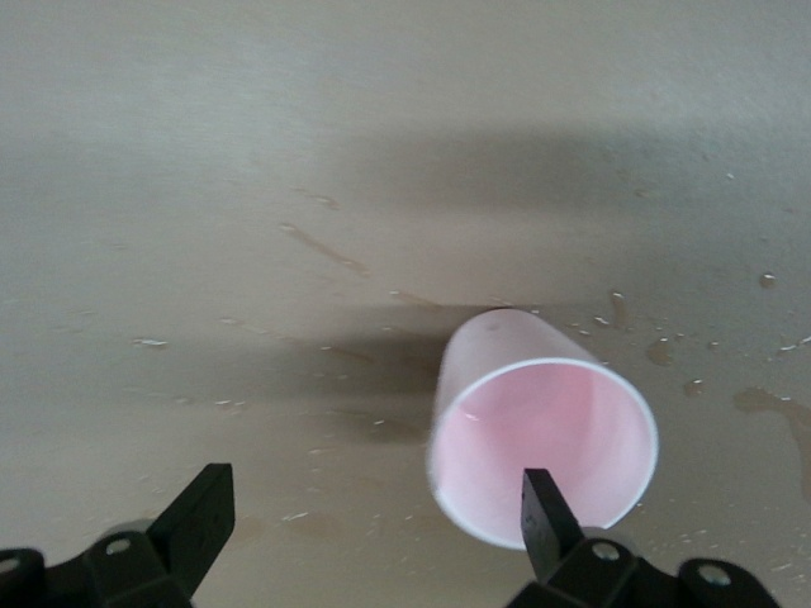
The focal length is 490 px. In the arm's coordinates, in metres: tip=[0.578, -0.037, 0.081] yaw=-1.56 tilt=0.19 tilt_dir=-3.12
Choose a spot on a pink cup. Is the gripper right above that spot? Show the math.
Pink cup: at (522, 427)
Where the gripper would land: (388, 382)
Gap right in the picture ≈ 0.066 m
Gap up in the picture ≈ -0.020 m
Picture right, in the arm's axes = (cos(yaw), sin(yaw)) = (cos(-1.56), sin(-1.56)) = (0.011, -1.000)
Picture up, in the arm's axes = (-sin(yaw), cos(yaw)) = (1.000, 0.011)
Move = gap right × picture right + gap up × picture up = 0.066 × (0.011, -1.000) + (-0.020) × (1.000, 0.011) = (-0.019, -0.066) m
Goal = tip + move = (0.578, -0.037) + (-0.019, -0.066) = (0.559, -0.103) m
Distance to move = √((-0.019)² + (-0.066)²) = 0.069 m
Lined up (within 0.02 m)? 0.069 ≥ 0.02, so no
